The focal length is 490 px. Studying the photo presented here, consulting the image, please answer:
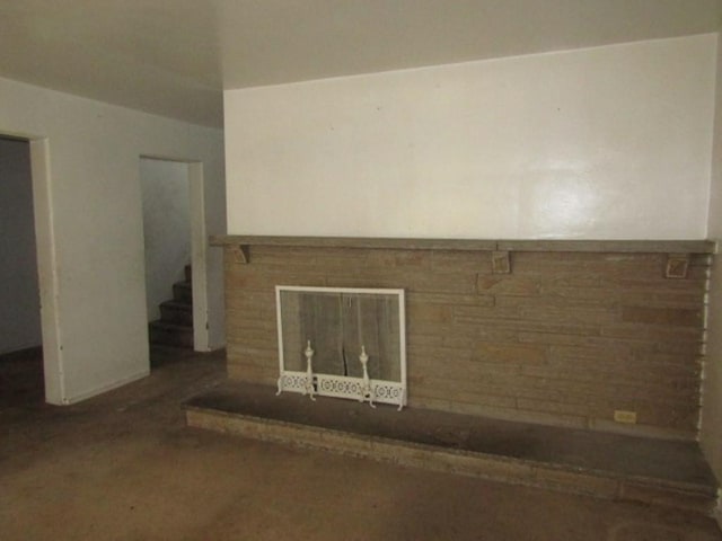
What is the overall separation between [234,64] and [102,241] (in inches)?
75.1

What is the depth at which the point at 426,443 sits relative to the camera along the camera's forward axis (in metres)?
2.60

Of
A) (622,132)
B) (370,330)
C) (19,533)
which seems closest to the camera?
(19,533)

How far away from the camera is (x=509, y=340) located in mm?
2797

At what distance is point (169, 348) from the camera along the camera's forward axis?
16.8ft

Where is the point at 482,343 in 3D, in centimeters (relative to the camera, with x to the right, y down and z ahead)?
(70, 42, 286)

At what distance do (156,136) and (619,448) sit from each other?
4101mm

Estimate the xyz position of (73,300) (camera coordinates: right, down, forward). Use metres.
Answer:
(-2.11, 0.22, 3.63)

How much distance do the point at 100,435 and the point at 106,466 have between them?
1.43 ft

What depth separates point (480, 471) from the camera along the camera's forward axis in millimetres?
2506

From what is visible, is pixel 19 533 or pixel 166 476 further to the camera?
pixel 166 476

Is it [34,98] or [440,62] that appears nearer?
[440,62]

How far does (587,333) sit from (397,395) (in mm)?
1135

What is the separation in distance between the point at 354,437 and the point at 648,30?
2.52 m

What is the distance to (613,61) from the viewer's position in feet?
8.25

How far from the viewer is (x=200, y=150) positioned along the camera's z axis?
15.5 ft

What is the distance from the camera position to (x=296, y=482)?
2.52 m

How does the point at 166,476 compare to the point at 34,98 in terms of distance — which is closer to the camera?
the point at 166,476

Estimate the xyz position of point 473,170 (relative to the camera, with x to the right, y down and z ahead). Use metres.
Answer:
(0.64, -0.57, 2.79)

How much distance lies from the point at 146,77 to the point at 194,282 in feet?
7.39

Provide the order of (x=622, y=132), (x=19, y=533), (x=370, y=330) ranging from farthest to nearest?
(x=370, y=330), (x=622, y=132), (x=19, y=533)

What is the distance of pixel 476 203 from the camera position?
279 centimetres

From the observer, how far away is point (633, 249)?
2.42 m
